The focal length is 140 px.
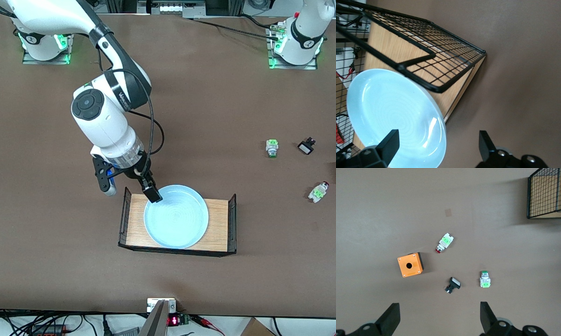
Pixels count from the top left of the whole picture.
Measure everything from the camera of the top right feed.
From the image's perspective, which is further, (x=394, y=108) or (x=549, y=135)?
(x=549, y=135)

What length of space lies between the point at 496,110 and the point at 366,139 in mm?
286

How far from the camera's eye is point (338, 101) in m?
0.518

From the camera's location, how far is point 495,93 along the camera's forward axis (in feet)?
1.059

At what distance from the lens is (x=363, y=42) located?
0.089 m

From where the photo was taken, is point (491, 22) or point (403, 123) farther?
point (491, 22)

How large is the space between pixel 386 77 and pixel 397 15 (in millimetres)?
105

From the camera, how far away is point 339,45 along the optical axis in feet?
1.042

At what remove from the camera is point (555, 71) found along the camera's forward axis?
26.6cm

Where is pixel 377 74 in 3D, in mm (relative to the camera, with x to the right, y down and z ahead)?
(-106, -14, 197)

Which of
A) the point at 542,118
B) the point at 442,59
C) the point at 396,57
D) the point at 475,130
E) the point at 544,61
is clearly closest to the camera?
the point at 442,59

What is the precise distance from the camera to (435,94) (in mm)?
189

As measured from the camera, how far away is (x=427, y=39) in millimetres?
176

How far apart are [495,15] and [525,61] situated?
0.369 ft

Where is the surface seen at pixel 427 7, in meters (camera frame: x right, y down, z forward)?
(-0.051, -0.181, 0.317)

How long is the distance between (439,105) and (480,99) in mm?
174

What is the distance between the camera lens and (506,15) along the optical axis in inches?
10.50
